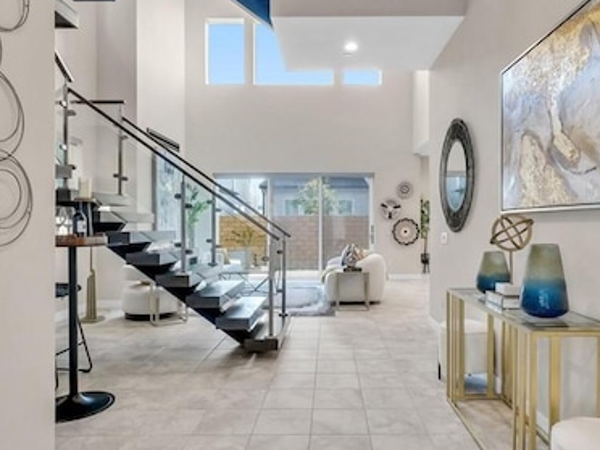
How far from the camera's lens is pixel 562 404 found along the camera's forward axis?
2.26m

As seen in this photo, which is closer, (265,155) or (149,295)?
(149,295)

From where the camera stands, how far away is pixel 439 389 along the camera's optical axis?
3232 mm

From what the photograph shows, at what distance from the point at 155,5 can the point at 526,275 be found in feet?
25.2

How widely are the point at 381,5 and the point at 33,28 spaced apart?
9.35 ft

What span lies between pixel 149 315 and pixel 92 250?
163 centimetres

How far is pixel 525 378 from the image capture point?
6.38 feet

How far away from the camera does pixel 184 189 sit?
17.6 feet

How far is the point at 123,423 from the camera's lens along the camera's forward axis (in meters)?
2.86

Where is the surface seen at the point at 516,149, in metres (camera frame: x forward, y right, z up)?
(2.66, 1.37, 0.47)

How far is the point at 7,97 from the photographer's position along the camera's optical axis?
180 cm

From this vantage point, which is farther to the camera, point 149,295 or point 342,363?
point 149,295

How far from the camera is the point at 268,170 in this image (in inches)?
377

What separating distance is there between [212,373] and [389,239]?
6469mm

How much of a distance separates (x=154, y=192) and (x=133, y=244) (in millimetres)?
1756

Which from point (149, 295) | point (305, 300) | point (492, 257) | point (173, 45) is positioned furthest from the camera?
point (173, 45)

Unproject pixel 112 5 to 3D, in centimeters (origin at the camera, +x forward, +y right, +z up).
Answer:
(704, -287, 339)

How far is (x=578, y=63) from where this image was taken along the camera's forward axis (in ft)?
6.63

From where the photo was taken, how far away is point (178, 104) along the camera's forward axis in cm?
898

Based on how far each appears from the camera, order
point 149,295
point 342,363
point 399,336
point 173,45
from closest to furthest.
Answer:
point 342,363 < point 399,336 < point 149,295 < point 173,45

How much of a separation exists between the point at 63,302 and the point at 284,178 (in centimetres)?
507

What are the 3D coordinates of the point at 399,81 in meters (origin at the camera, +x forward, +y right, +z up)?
(9.41, 2.19, 3.12)

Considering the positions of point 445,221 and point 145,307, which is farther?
point 145,307
